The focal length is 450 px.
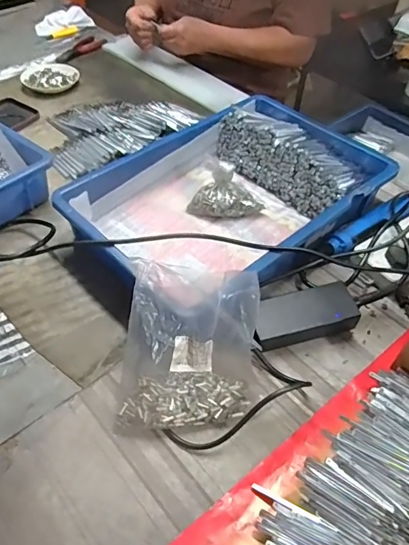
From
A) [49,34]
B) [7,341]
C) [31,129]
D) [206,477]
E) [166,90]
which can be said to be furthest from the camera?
[49,34]

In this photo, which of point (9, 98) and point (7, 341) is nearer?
point (7, 341)

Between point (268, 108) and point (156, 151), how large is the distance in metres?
0.229

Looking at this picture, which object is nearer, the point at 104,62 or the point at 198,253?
the point at 198,253

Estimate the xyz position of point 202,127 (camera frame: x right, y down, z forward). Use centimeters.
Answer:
(-0.5, -23.2, 73.7)

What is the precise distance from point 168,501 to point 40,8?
4.000ft

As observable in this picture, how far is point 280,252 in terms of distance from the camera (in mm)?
557

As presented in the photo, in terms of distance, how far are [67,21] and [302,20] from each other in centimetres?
56.8

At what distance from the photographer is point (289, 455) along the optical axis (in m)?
0.467

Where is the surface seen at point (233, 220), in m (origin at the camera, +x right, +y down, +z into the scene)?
(0.044, -0.078, 0.691)

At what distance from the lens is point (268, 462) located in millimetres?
462

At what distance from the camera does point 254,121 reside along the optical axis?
2.389 feet

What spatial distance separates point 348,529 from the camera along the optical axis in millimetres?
406

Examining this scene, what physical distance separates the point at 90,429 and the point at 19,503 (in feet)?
0.315

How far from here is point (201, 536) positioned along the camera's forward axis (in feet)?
1.352

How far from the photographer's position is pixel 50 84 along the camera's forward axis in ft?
3.033

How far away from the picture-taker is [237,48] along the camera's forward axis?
982 millimetres

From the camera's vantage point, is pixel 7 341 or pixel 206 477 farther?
pixel 7 341

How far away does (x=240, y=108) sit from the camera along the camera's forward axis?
74.9 cm

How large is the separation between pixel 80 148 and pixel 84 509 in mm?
593

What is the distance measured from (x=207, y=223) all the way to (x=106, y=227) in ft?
0.496

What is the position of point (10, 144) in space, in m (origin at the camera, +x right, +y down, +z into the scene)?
(-0.312, -0.204, 0.719)

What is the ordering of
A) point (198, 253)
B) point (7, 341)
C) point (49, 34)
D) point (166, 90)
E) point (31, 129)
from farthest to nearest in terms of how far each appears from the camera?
point (49, 34) → point (166, 90) → point (31, 129) → point (198, 253) → point (7, 341)
